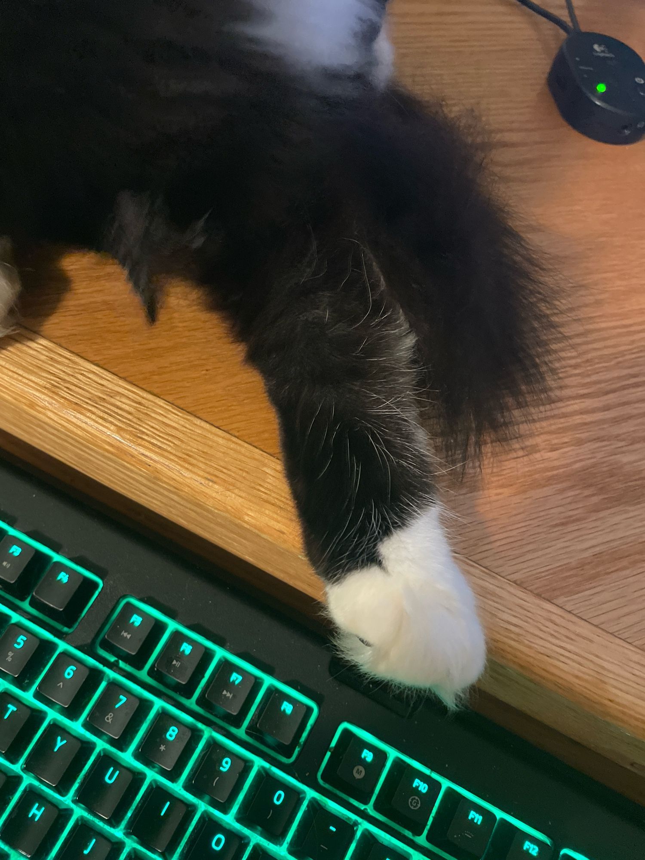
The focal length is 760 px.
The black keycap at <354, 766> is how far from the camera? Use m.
It's roughly 0.225 m from the lens.
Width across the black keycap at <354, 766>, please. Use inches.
Just about 0.8 in.
